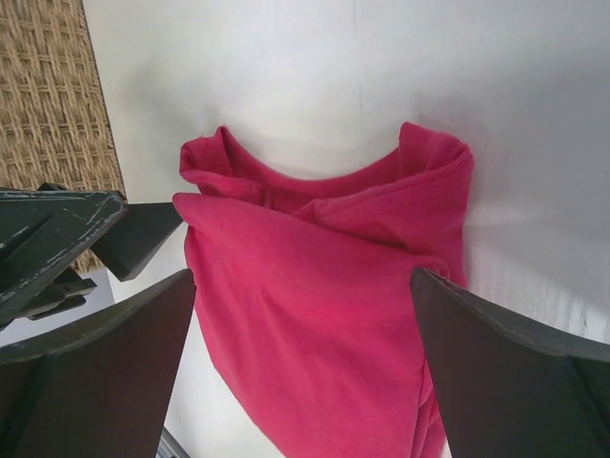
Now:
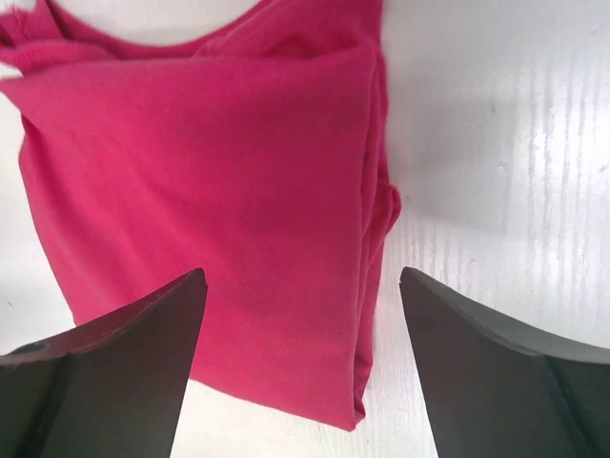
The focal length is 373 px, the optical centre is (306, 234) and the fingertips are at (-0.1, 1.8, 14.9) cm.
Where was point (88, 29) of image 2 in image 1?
[245, 153]
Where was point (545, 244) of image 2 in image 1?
out of view
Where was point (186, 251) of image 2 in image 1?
[283, 356]
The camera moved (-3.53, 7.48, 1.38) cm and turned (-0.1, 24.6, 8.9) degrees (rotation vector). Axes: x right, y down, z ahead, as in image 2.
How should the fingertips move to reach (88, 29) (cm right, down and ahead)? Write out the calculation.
In image 1: (245, 153)
Lens distortion: small
Without the rotation = (245, 153) rotated by (0.1, -24.6, -8.9) degrees = (40, 163)
Disparity in y = 163 - 29 = 134 px
Pixels from centre = 163 - 234 = -71 px
Depth = (focal length * move down - pixels from centre * move ahead) / disparity = (373 * 7.48 - (-71) * 1.38) / 134 = (2790.04 - (-97.98)) / 134 = 2888.02 / 134 = 21.6 cm
Right of the camera ≈ -12.8 cm
Down from the camera ≈ -12.0 cm
From the fingertips = (right, down, depth) - fingertips = (-12.8, -12.0, 21.6) - (-0.1, 1.8, 14.9) = (-12.7, -13.8, 6.7) cm
Is that point where the fingertips would close? no
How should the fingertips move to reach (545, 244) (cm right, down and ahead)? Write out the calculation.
In image 1: out of view, so can't triangulate
Depth ≈ 16.4 cm
Right of the camera ≈ 10.7 cm
Down from the camera ≈ 0.5 cm
From the fingertips = (right, down, depth) - fingertips = (10.7, 0.5, 16.4) - (-0.1, 1.8, 14.9) = (10.8, -1.3, 1.5) cm
Is that point where the fingertips would close? no
